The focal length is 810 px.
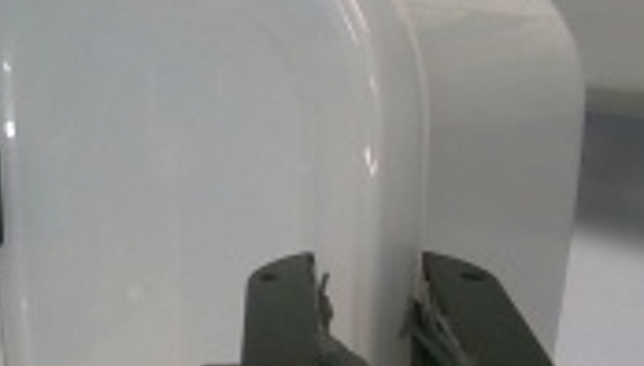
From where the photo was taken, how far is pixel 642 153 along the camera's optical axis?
25.5 cm

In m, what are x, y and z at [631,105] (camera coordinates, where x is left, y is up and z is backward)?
(-0.096, 0.024, -0.257)

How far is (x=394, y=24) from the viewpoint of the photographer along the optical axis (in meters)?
0.102

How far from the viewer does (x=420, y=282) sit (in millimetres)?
101

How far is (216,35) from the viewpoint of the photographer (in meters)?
0.128

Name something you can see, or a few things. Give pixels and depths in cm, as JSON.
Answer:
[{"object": "box", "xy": [183, 168], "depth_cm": 14.4}]

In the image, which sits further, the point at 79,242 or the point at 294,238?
the point at 79,242

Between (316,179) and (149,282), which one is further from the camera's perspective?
(149,282)

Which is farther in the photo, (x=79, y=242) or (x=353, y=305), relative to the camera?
(x=79, y=242)

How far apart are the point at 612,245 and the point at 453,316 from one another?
0.168 meters

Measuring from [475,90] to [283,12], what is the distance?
1.46 inches

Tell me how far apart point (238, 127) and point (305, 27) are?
0.085 feet

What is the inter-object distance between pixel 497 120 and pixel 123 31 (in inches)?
2.73

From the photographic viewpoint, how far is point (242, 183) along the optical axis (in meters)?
0.129

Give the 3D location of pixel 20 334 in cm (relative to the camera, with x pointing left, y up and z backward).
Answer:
(7.3, -3.6, -18.8)

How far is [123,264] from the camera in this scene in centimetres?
16.4

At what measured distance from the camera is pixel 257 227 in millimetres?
128

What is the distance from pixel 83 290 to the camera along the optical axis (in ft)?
0.568
